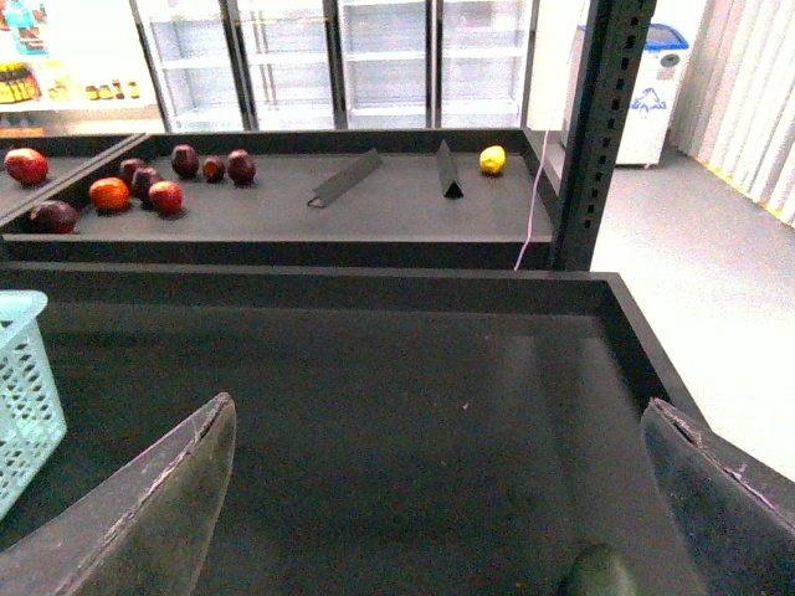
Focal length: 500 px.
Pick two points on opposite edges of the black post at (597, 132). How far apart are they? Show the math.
Real size ≈ 6.8 cm
Edge pixels: (570, 126), (620, 138)
Apparent size = sqrt((620 - 570)^2 + (138 - 126)^2) = 51 px
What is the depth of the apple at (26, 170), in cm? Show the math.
Real size ≈ 10.0 cm
Edge pixels: (26, 148), (26, 184)
Apparent size = 184 - 148 = 36 px
Distance = focal length * real size / apparent size = 500 * 10.0 / 36 = 138.9 cm
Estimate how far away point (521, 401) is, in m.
0.651
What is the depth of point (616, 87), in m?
0.639
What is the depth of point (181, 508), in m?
0.077
